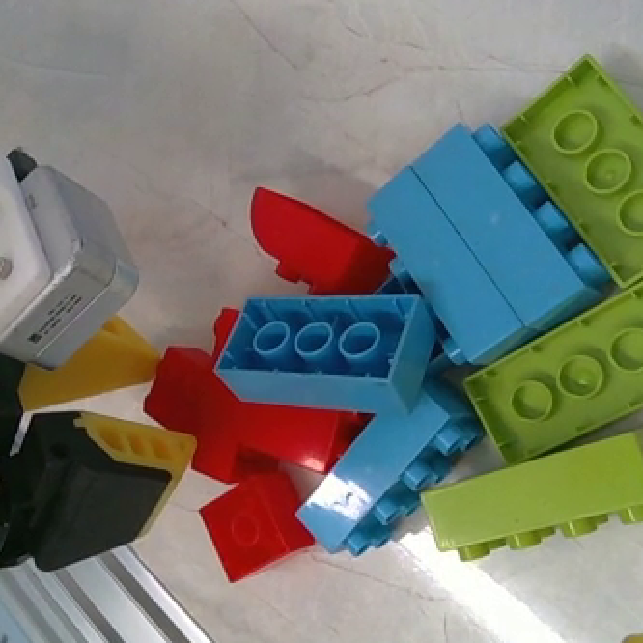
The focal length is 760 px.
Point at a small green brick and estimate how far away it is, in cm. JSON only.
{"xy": [568, 491], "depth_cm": 20.8}
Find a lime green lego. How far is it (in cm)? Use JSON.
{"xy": [611, 172], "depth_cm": 22.1}
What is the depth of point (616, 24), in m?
0.23
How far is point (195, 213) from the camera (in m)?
0.33
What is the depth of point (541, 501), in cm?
21.3
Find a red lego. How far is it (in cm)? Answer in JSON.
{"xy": [255, 530], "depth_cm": 28.7}
